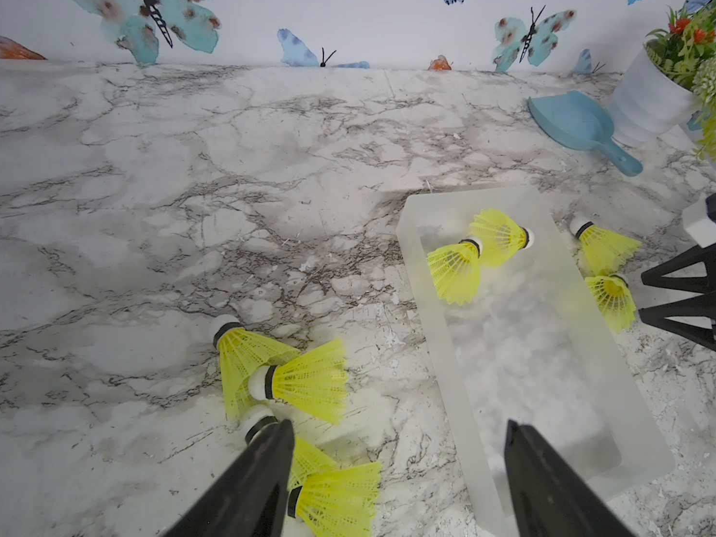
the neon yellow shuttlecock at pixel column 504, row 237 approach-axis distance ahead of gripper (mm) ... 270
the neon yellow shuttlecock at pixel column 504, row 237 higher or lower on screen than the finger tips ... higher
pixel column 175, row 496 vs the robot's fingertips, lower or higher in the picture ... lower
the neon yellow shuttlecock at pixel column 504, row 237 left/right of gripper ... right
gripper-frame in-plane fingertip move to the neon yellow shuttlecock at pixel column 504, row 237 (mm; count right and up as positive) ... 120, -64
